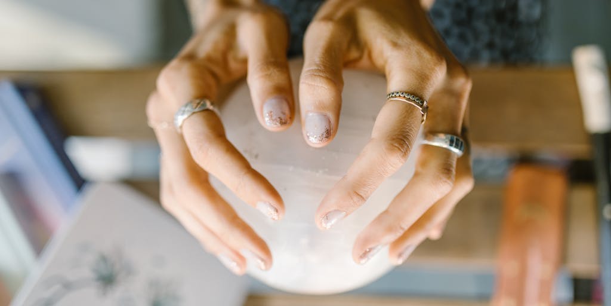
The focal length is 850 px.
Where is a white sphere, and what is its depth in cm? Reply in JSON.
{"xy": [309, 186], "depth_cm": 41.1}
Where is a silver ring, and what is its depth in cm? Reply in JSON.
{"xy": [192, 110], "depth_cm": 43.6}
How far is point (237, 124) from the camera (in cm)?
43.9
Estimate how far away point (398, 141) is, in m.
0.398
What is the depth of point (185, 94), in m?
0.448
